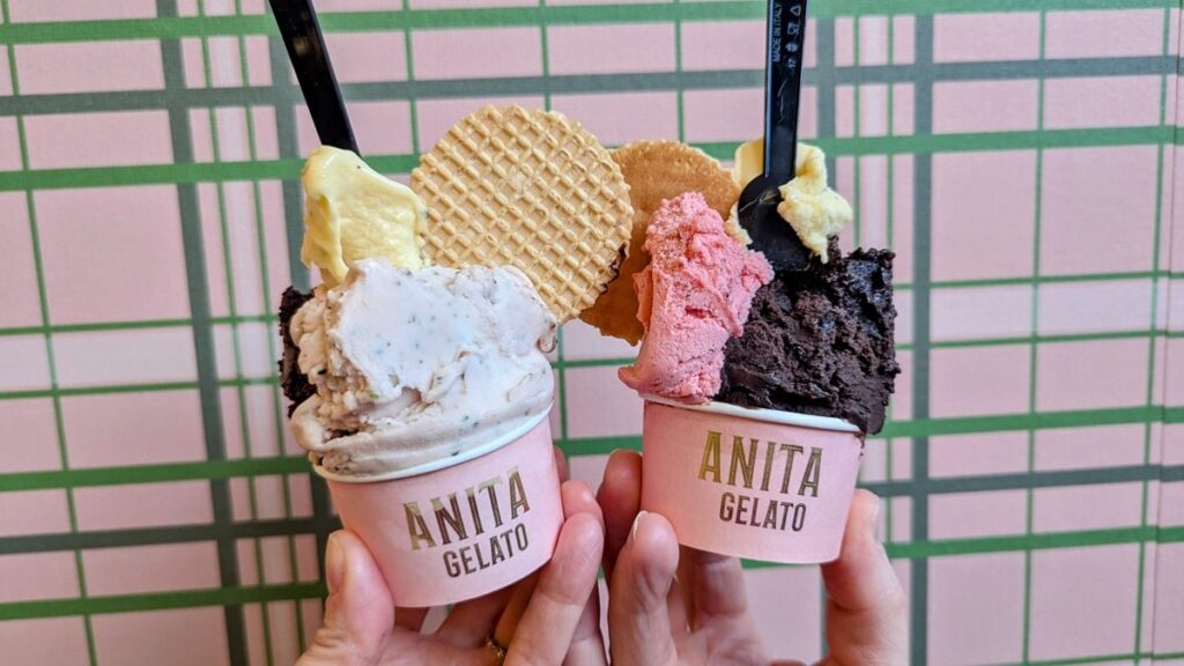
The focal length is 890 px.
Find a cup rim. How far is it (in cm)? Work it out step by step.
Position in the image: (438, 461)
Edges: (323, 478), (549, 412)
Size in pixels = sqrt((549 - 323)**2 + (478 - 412)**2) = 235 px
True size ~ 7.8 cm
Distance = focal length * true size / size in pixels = 890 * 7.8 / 235 = 29.5 cm
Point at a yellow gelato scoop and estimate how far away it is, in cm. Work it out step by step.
Position in the image: (357, 216)
Edges: (301, 176), (427, 265)
Size in pixels = sqrt((427 - 301)**2 + (265 - 176)**2) = 154 px
True size ~ 5.3 cm
Distance = focal length * true size / size in pixels = 890 * 5.3 / 154 = 30.6 cm
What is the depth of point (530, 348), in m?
0.31
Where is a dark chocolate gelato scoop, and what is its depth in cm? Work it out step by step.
Position in the image: (820, 342)
Edges: (737, 405), (893, 257)
Size in pixels = sqrt((893 - 737)**2 + (405 - 257)**2) = 215 px
True size ~ 7.5 cm
Distance = focal length * true size / size in pixels = 890 * 7.5 / 215 = 31.0 cm
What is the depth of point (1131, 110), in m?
0.44
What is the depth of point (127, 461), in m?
0.43
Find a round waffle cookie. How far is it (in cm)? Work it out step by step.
Position in the image: (527, 201)
Edges: (435, 147), (620, 258)
Size in pixels = sqrt((620 - 435)**2 + (258 - 147)**2) = 216 px
True size ~ 7.9 cm
Distance = focal length * true size / size in pixels = 890 * 7.9 / 216 = 32.6 cm
